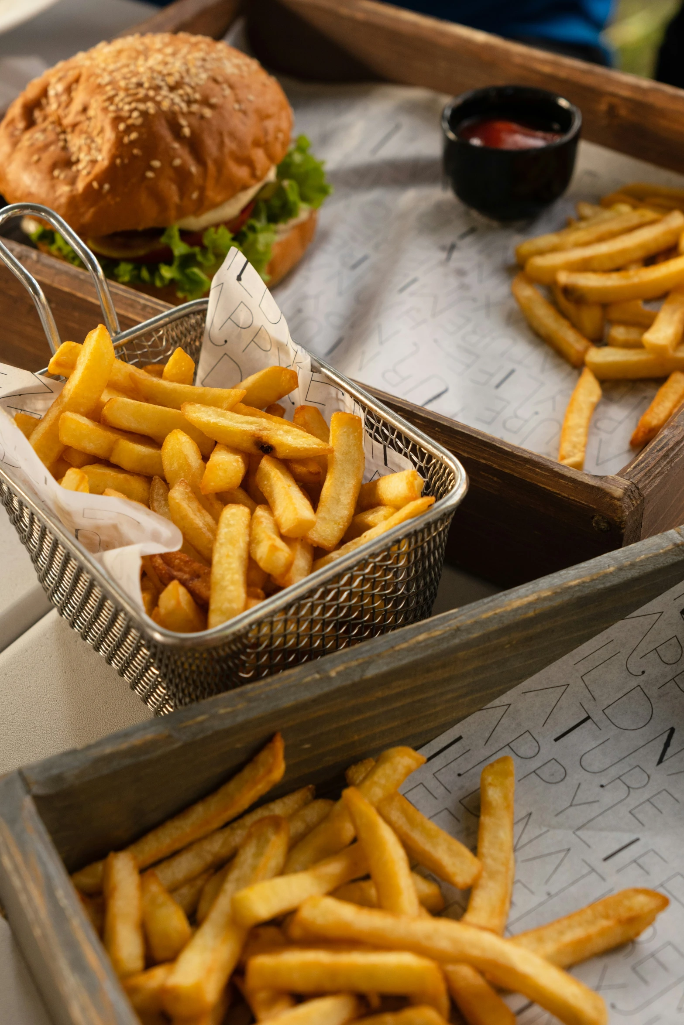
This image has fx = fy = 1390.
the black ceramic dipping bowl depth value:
60.1 cm
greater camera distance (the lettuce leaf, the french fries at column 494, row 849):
The lettuce leaf
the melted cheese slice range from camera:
57.6 cm
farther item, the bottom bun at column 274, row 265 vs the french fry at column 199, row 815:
The bottom bun
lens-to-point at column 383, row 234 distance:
63.8 cm
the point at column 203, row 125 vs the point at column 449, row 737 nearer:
The point at column 449, row 737
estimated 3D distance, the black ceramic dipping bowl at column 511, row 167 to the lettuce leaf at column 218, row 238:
13.4 cm
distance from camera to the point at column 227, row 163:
56.3 cm
